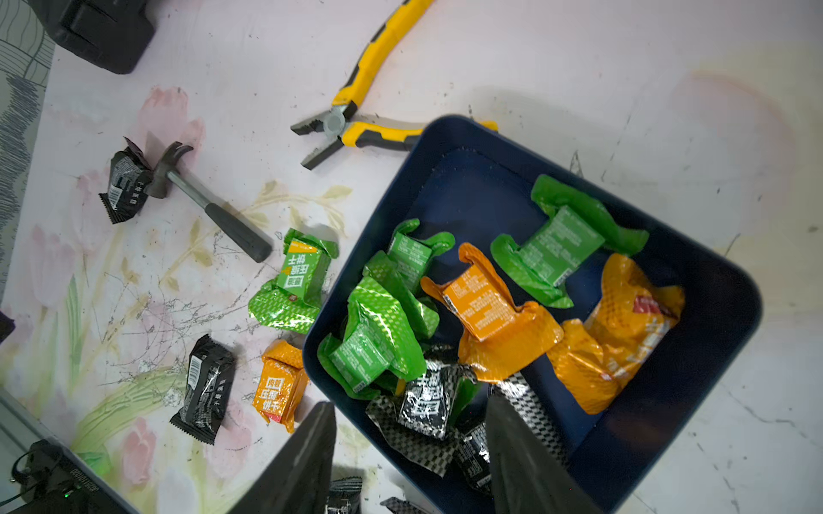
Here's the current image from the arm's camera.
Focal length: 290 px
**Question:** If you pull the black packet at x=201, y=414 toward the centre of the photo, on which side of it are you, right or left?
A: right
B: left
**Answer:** A

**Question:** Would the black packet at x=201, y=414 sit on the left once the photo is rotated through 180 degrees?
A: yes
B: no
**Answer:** B

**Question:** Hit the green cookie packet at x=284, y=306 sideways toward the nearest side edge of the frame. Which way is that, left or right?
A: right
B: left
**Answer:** B

